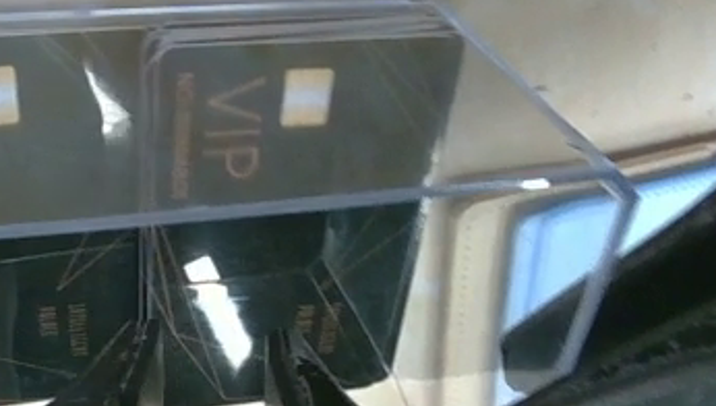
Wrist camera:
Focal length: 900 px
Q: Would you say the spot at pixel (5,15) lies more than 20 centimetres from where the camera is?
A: no
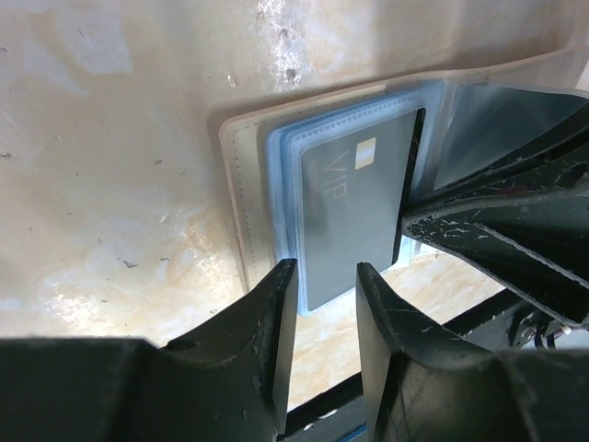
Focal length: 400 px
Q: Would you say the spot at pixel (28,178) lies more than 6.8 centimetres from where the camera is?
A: yes
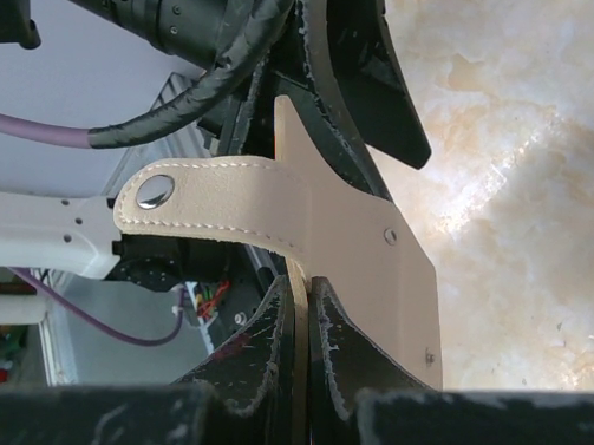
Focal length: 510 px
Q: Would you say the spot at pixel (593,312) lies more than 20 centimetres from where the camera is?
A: yes
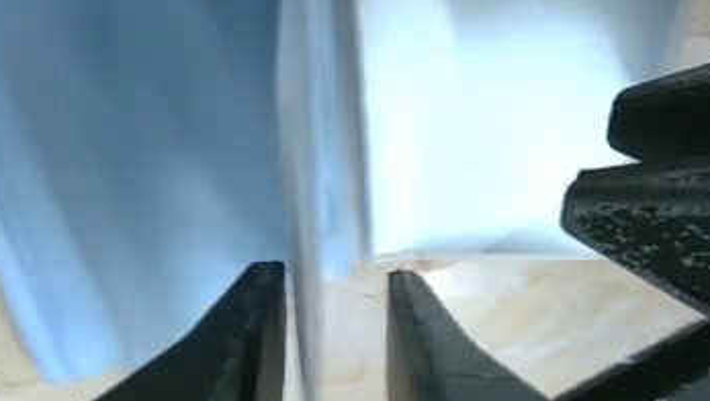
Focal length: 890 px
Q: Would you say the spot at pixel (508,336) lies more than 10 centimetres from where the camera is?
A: yes
